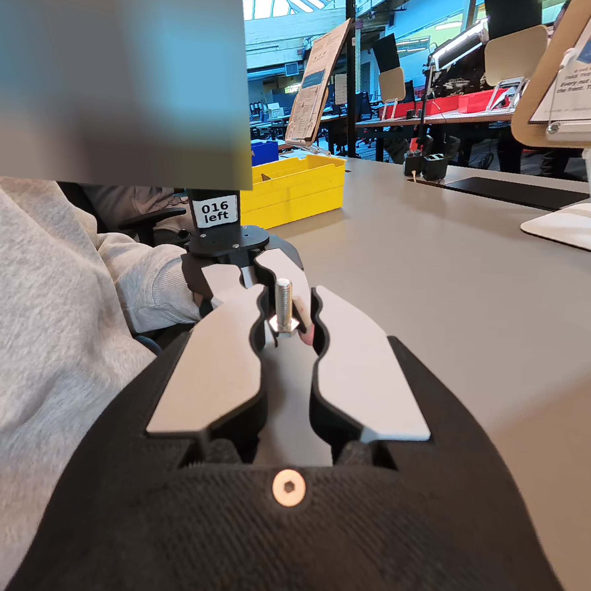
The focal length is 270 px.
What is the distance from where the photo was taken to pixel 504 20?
150.3 cm

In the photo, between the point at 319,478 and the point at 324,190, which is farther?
the point at 324,190

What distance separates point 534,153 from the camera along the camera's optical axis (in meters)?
2.22

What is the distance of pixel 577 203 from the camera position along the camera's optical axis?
48.0cm

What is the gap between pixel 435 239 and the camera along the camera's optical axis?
1.482 feet

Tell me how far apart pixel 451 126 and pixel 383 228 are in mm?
2085

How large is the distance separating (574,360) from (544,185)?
53.7cm

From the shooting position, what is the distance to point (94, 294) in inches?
10.25

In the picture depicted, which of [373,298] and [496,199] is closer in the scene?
[373,298]

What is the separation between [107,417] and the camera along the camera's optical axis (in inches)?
2.54

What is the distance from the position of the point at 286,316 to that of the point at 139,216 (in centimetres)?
105.5

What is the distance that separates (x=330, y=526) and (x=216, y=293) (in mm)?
156

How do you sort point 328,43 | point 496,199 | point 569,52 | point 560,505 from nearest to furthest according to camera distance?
point 560,505 < point 569,52 < point 496,199 < point 328,43

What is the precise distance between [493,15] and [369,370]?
237.4cm

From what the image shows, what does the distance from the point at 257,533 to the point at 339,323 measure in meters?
0.07

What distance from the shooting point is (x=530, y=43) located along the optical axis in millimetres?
1475

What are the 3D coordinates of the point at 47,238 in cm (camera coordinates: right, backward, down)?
(-21.5, -22.9, -4.9)

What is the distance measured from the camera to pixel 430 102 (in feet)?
7.49

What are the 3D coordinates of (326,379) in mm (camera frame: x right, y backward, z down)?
(9, -77, 25)

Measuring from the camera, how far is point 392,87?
2.47m

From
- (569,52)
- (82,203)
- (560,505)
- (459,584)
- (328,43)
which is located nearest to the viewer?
(459,584)

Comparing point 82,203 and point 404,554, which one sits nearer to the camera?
point 404,554

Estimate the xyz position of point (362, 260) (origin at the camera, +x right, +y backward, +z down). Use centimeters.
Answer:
(10.7, -43.1, -5.6)
